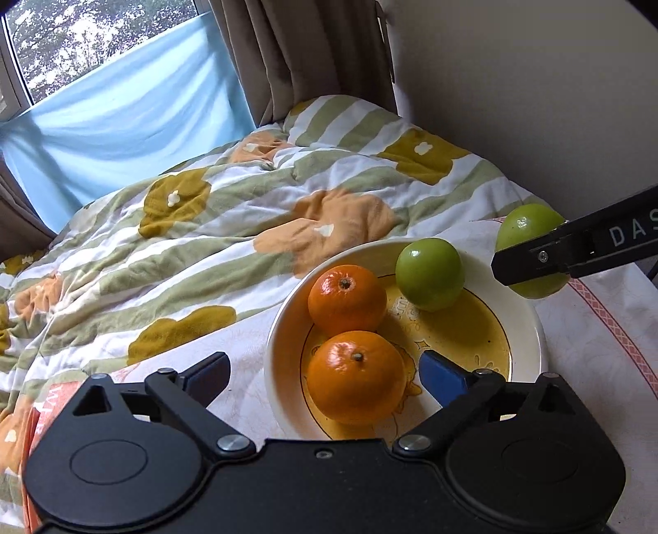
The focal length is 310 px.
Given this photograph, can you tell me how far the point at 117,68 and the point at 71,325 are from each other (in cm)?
104.1

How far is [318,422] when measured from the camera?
196mm

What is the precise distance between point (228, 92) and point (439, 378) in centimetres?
138.4

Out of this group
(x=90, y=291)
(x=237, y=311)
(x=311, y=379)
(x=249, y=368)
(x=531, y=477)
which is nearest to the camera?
(x=531, y=477)

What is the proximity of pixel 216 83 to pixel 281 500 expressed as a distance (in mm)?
1418

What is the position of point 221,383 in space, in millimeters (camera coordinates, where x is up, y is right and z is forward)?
(-45, -47, 131)

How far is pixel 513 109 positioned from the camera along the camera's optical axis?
0.64 metres

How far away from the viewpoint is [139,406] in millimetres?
85

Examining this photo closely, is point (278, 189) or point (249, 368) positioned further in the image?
point (278, 189)

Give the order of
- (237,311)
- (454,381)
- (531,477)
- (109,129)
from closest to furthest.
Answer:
(531,477) → (454,381) → (237,311) → (109,129)

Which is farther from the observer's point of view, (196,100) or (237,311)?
(196,100)

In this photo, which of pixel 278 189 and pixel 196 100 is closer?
pixel 278 189

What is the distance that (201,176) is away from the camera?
0.76 m

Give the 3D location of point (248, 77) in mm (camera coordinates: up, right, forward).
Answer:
(764, -279, 915)

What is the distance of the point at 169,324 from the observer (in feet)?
1.75

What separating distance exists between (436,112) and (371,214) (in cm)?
69.8

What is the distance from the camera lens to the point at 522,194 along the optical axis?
20.78 inches

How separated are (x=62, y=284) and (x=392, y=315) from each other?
3.154ft

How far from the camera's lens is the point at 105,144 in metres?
0.99

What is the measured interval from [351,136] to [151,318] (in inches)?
29.22

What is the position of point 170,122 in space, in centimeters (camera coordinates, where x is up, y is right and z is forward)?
(70.7, -66.3, 107.1)

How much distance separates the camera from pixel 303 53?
0.84 meters

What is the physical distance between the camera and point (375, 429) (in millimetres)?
189
